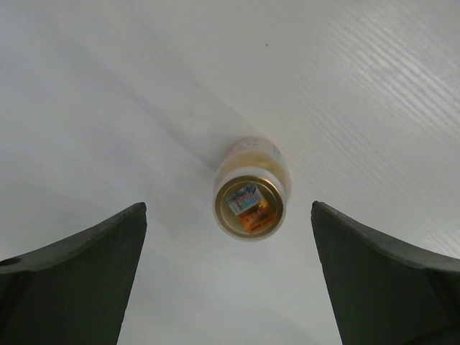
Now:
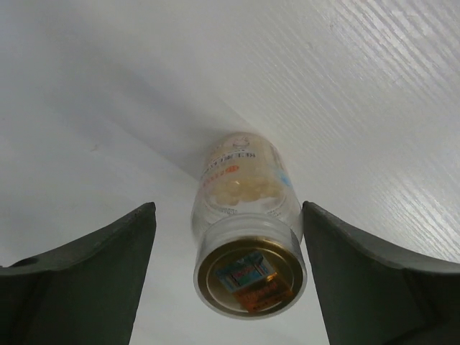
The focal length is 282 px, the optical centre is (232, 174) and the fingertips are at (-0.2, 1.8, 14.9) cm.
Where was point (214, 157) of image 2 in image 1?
[230, 151]
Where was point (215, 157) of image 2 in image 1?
[231, 151]
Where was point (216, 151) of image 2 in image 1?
[232, 148]
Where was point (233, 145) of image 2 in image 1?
[245, 141]
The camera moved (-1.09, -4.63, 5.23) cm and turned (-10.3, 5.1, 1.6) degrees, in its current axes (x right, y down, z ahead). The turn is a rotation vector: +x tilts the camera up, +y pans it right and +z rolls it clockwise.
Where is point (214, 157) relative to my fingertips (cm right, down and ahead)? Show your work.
Match in image 1: (230, 151)
Lens distortion: small
Without the rotation = (230, 151) rotated by (10.3, -5.1, -1.6) degrees = (203, 99)
Shift in y = 99 - 157 = -58 px
Pixels from centre = 99 - 174 = -75 px
Depth = (focal length * move down - pixels from centre * move ahead) / shift = (282 * (-4.63) - (-75) * 5.23) / (-58) = (-1305.66 - (-392.25)) / (-58) = -913.41 / (-58) = 15.7 cm
Right of the camera = (x - centre x) * depth / focal length = (214 - 232) * 15.7 / 282 = -1.0 cm
Down from the camera = (y - centre y) * depth / focal length = (157 - 174) * 15.7 / 282 = -0.9 cm
From the fingertips = (right, down, depth) - fingertips = (-1.0, -0.9, 15.7) - (-0.2, 1.8, 14.9) = (-0.8, -2.7, 0.8) cm
Would the fingertips close on that exact spot? no
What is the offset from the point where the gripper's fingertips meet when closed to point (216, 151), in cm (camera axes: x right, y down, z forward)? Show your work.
Match in image 1: (232, 148)
Lens distortion: small
Without the rotation = (232, 148) rotated by (10.3, -5.1, -1.6) degrees = (205, 96)
Shift in y = 96 - 151 = -55 px
Pixels from centre = 96 - 174 = -78 px
Depth = (focal length * move down - pixels from centre * move ahead) / shift = (282 * (-4.63) - (-78) * 5.23) / (-55) = (-1305.66 - (-407.94)) / (-55) = -897.72 / (-55) = 16.3 cm
Right of the camera = (x - centre x) * depth / focal length = (216 - 232) * 16.3 / 282 = -0.9 cm
Down from the camera = (y - centre y) * depth / focal length = (151 - 174) * 16.3 / 282 = -1.3 cm
From the fingertips = (right, down, depth) - fingertips = (-0.9, -1.3, 16.3) - (-0.2, 1.8, 14.9) = (-0.7, -3.1, 1.4) cm
Would the fingertips close on that exact spot? no
